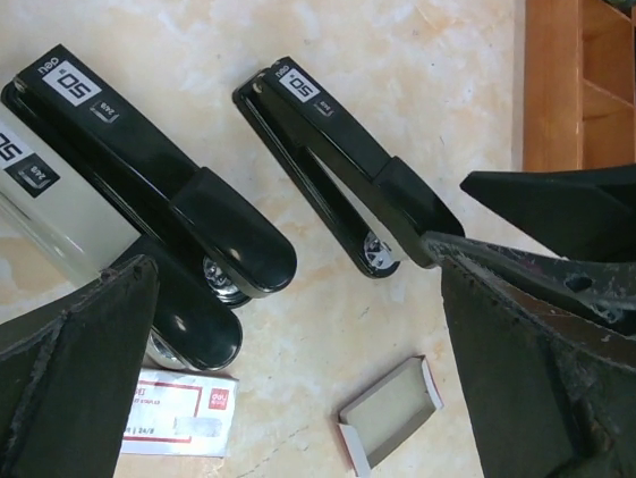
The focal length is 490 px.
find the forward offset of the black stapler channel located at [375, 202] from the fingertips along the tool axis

9.4 cm.

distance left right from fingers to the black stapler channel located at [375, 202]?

4.3 cm to the right.

